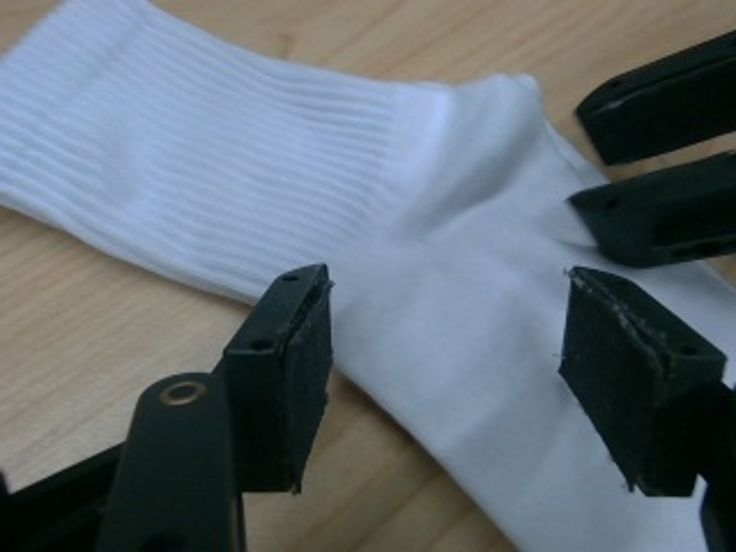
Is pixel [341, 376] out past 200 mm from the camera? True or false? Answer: False.
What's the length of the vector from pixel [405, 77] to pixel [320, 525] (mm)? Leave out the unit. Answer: 131
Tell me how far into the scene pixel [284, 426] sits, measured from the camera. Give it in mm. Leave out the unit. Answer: 70
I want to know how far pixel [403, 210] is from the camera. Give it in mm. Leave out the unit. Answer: 116
